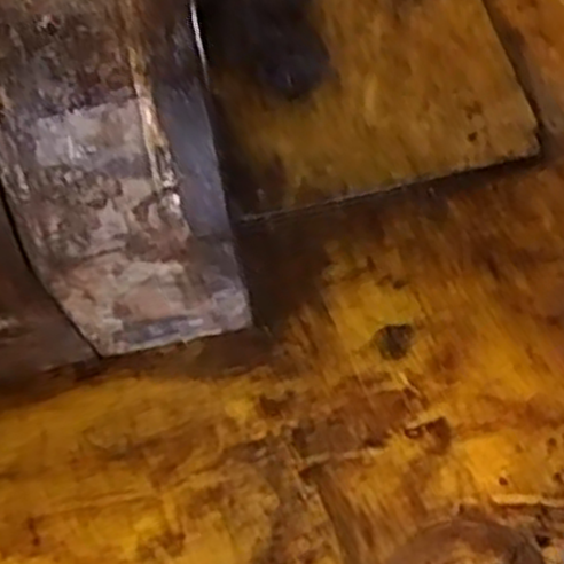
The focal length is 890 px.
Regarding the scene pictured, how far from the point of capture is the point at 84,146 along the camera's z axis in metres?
0.384

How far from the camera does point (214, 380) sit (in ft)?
1.794

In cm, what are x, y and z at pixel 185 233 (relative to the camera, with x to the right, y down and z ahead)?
(-4.5, -2.3, 41.8)

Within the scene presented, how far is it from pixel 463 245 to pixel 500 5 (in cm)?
22.0

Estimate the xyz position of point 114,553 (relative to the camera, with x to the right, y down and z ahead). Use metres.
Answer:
(-0.088, 0.141, 0.505)

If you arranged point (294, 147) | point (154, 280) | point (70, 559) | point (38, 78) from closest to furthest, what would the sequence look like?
point (38, 78) → point (154, 280) → point (70, 559) → point (294, 147)

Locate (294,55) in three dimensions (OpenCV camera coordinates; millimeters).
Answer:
(8, -161, 623)

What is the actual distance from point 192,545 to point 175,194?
8.07 inches

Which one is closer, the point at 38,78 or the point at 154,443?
the point at 38,78

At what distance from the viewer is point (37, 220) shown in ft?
1.308

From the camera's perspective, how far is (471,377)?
538mm

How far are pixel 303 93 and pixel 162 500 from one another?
0.293 meters

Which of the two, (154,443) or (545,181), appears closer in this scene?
(154,443)

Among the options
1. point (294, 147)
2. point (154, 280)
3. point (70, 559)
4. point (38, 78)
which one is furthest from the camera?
point (294, 147)

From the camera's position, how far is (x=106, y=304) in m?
0.474

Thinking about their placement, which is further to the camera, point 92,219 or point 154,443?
point 154,443

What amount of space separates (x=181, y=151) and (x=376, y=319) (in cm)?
21.0

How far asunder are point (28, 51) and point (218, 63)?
0.269 metres

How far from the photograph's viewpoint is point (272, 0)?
2.122ft

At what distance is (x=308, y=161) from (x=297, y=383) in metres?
0.161

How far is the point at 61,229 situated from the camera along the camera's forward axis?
0.404 meters

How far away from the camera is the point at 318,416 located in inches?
20.96

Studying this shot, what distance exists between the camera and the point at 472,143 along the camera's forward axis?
61.3 cm
